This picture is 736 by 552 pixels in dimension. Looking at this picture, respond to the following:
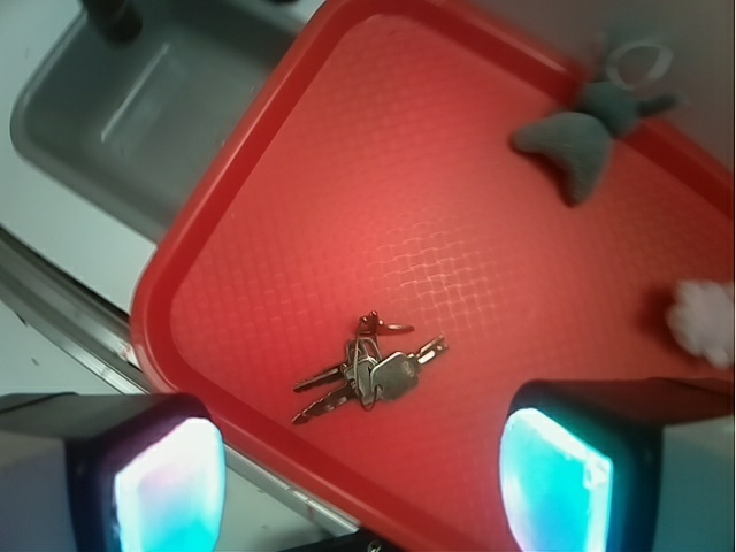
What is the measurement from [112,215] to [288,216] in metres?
0.118

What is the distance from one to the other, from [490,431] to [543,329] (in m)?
0.073

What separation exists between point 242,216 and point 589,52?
257 millimetres

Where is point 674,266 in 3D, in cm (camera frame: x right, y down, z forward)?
(22.5, -1.1, 24.5)

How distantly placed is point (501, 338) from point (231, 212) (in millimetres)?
189

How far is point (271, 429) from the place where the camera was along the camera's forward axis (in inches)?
8.86

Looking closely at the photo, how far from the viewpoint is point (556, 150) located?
23.8 centimetres

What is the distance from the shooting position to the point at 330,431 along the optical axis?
0.230 m

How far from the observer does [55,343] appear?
23.5 cm

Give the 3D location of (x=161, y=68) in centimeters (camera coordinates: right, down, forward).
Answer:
(-13.1, -14.9, 25.3)

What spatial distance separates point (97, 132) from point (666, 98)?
0.391m

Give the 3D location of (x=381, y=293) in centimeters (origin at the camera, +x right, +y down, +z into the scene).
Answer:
(2.0, 0.8, 23.7)

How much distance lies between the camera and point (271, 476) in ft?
0.743

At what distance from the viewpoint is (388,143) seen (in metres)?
0.247

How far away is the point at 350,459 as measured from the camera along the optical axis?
22.9cm

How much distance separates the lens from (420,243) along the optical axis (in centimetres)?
24.1

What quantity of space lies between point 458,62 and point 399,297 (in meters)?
0.167

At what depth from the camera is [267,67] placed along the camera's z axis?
255mm
